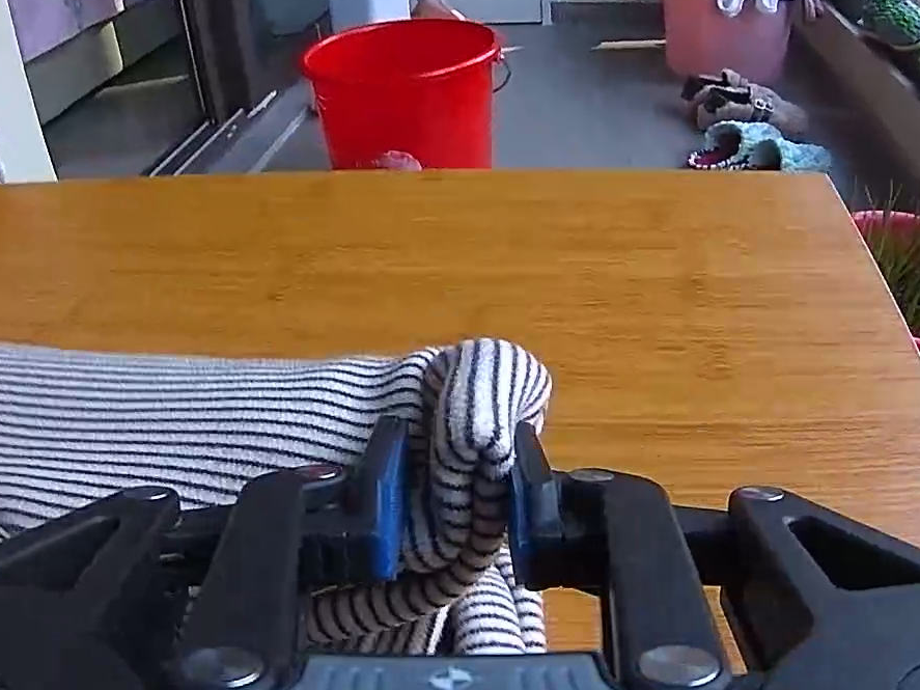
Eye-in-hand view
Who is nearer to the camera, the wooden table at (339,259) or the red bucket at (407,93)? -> the wooden table
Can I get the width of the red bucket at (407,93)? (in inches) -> 11.5 in
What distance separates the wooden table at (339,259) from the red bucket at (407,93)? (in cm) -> 86.4 cm
